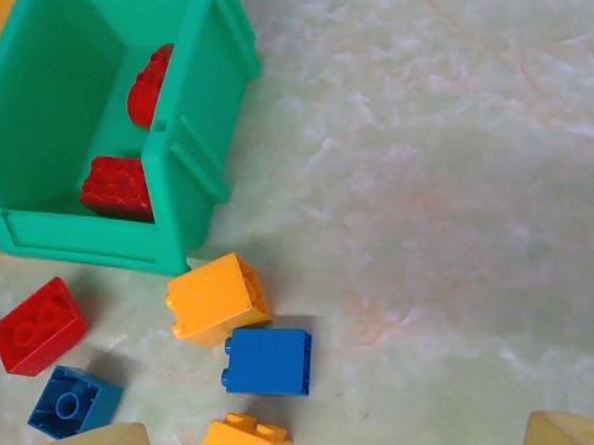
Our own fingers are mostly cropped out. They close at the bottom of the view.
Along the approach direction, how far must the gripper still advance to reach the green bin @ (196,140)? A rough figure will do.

about 0.17 metres

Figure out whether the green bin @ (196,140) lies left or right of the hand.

left

